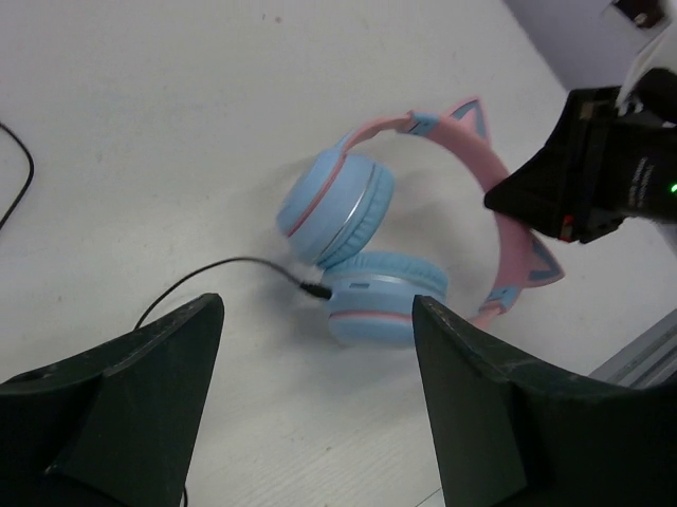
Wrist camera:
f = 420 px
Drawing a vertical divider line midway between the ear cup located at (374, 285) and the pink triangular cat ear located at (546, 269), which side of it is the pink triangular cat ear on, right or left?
right
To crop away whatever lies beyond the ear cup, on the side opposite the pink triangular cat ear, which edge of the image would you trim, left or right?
left
